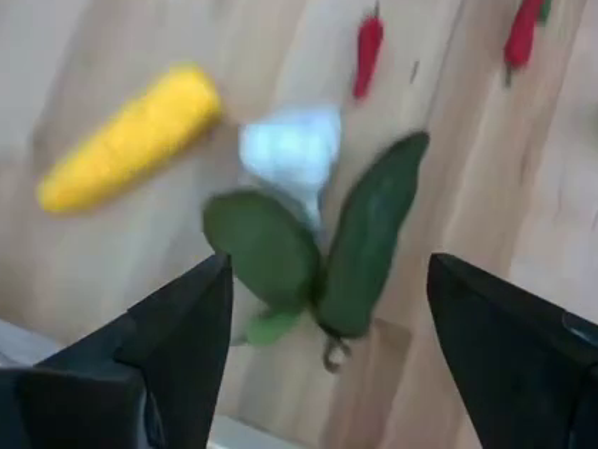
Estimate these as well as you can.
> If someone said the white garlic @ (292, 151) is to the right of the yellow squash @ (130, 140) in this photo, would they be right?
yes
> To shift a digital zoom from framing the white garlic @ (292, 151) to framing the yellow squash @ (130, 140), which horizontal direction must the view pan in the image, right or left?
left
